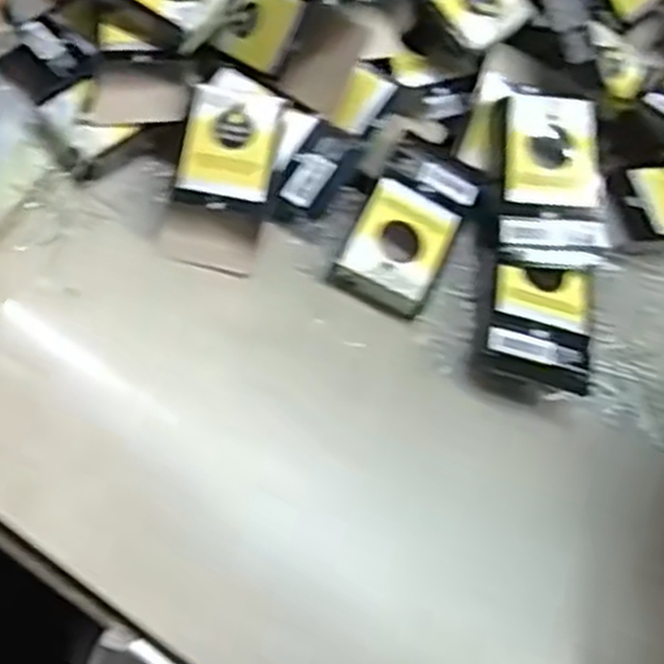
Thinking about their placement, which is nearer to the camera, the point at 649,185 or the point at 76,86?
the point at 76,86

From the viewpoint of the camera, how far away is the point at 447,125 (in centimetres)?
54.0

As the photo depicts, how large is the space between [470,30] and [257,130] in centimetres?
15.0

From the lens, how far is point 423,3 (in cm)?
51.9

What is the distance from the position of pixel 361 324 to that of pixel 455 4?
0.667 ft

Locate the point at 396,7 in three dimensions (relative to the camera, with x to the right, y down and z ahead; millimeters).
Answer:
(37, -195, 516)

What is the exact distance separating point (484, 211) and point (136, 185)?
200 millimetres

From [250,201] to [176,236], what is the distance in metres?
0.046

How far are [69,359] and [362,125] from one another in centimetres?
21.7

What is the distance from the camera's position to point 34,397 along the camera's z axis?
432 millimetres

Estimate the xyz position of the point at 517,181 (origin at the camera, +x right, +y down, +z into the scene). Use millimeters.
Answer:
(99, -86, 505)

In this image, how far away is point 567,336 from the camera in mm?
493

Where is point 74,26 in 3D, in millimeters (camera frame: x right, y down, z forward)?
(-157, -189, 498)

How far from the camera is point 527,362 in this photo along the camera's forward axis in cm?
47.7

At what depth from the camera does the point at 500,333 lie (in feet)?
1.578

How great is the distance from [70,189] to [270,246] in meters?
0.120

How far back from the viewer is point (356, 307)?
1.630 ft

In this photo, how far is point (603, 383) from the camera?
0.509m

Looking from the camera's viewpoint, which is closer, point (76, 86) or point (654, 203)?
point (76, 86)

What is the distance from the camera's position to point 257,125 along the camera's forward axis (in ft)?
1.540
